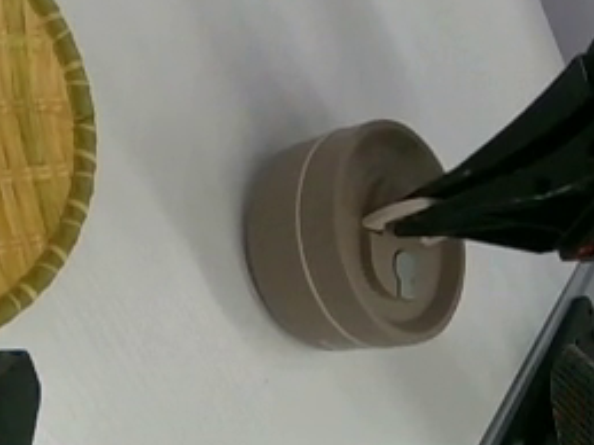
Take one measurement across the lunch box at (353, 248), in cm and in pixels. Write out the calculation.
Actual size ~ 11.1 cm
Edge pixels: (321, 136), (381, 347)
Size in the image = sqrt((381 - 321)**2 + (347 - 136)**2) = 219 px
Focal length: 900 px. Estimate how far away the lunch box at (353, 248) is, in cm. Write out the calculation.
Distance = focal length * actual size / size in the image = 900 * 11.1 / 219 = 45.6 cm
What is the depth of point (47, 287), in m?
0.342
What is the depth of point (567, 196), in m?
0.399
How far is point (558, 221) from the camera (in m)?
0.421
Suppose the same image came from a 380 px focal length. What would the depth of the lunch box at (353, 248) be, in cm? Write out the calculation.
Distance = focal length * actual size / size in the image = 380 * 11.1 / 219 = 19.3 cm
